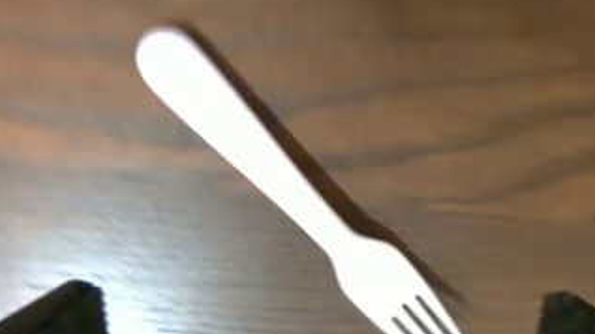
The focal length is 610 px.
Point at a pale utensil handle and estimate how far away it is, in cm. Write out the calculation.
Pixel: (183, 75)
Opposite edges: (145, 33), (337, 252)
Apparent size = √((337 - 145)² + (252 - 33)²) = 291 px
Actual size ≈ 10.9 cm
Distance from the camera = focal length · actual size / apparent size = 610 · 10.9 / 291 = 22.8 cm
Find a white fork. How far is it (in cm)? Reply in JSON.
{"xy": [383, 284], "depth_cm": 23.2}
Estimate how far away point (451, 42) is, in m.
0.228
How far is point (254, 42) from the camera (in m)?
0.227
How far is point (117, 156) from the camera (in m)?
0.229
